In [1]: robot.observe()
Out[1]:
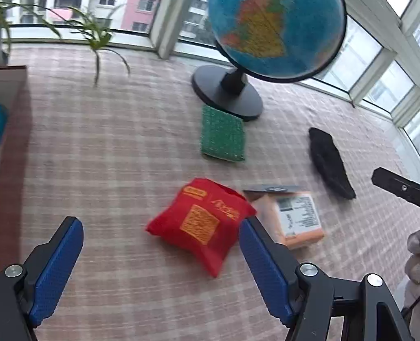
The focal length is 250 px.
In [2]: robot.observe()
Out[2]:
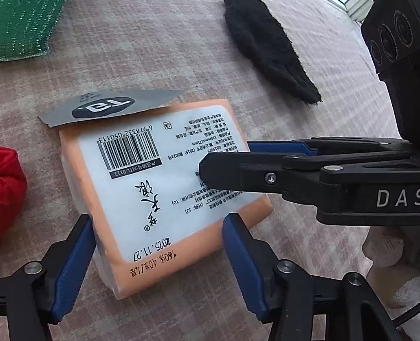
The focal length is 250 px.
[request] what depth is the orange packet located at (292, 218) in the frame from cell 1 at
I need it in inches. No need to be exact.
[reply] 14 in
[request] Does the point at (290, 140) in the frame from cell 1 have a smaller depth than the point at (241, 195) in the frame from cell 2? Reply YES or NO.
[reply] NO
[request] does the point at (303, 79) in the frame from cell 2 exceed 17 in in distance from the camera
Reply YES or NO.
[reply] NO
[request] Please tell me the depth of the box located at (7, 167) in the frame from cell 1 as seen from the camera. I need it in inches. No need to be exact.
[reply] 7 in
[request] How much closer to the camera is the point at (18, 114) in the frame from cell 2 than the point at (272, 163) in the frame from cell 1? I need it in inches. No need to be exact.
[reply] 14 in
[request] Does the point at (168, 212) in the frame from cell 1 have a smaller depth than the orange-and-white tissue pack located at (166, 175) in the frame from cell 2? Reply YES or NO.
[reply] NO
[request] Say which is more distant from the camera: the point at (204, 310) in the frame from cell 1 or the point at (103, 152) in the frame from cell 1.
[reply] the point at (103, 152) in the frame from cell 1
